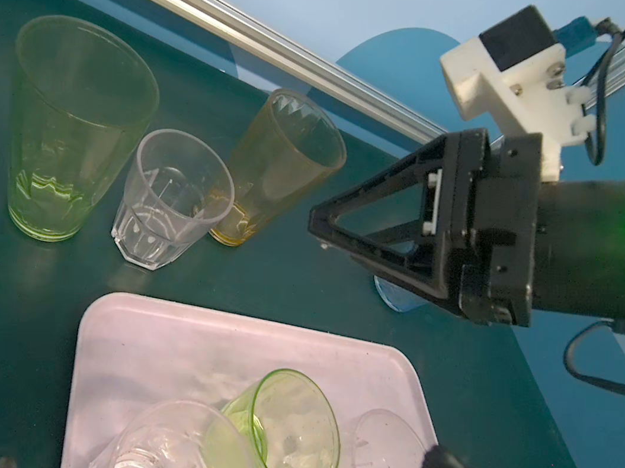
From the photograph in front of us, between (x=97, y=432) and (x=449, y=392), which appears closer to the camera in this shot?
(x=97, y=432)

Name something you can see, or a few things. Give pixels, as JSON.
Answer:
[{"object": "tall amber glass", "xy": [278, 163]}, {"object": "tall green glass", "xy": [69, 126]}]

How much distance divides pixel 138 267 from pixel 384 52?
476 millimetres

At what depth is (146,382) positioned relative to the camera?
277 mm

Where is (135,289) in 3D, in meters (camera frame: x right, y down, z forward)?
(-0.145, 0.044, 0.304)

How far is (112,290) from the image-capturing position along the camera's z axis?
0.29 metres

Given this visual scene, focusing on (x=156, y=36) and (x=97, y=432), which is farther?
(x=156, y=36)

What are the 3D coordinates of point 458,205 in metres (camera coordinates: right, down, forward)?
(0.067, -0.013, 0.214)

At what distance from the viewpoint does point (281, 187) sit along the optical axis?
33.2cm

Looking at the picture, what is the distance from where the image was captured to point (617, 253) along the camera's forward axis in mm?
185

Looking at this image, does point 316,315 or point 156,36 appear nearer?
point 316,315

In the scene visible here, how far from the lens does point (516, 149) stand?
21.8 cm

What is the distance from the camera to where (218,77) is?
0.52 meters

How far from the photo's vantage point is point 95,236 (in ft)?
0.98

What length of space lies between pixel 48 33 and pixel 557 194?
0.889 ft

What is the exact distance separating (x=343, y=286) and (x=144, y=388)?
274mm

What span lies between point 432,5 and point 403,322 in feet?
1.29

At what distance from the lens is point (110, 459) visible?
23.6 centimetres
